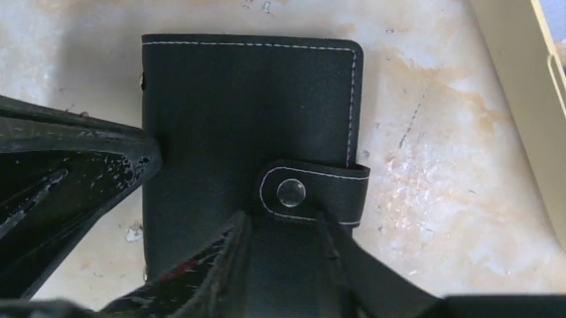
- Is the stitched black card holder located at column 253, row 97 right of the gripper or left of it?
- Left
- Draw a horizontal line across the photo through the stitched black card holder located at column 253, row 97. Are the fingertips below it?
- Yes
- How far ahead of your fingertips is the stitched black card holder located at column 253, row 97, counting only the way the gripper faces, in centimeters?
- About 3.2cm
